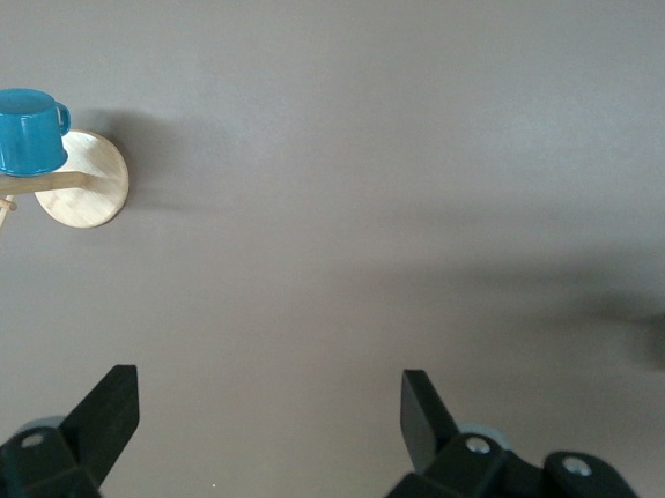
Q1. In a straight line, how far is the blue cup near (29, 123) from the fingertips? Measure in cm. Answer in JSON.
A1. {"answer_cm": 41.6}

